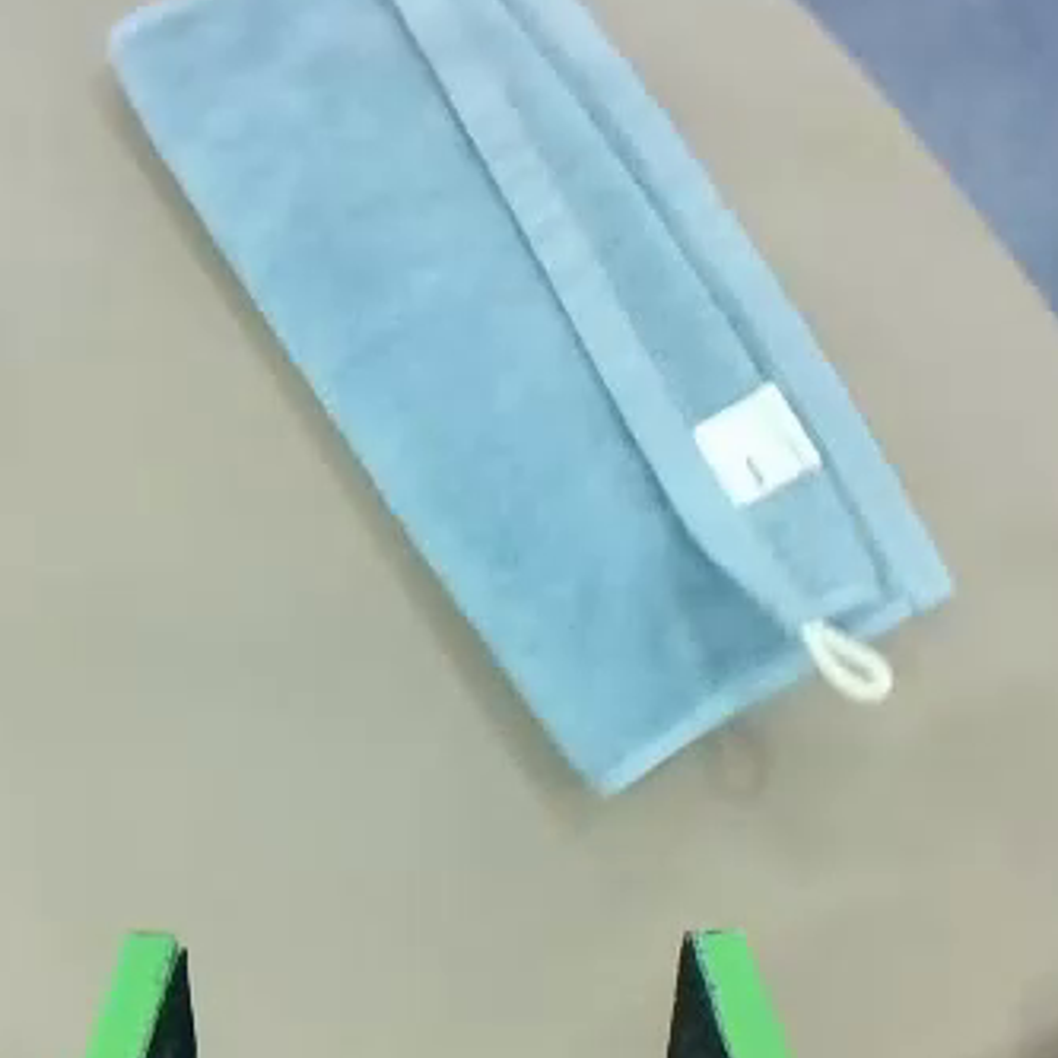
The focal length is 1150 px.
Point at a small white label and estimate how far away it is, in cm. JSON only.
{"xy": [754, 443], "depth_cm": 37.3}
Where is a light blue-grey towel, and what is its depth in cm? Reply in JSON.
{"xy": [487, 246], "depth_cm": 38.7}
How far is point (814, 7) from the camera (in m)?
1.254
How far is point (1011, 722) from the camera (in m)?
0.376
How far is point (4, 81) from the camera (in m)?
0.408
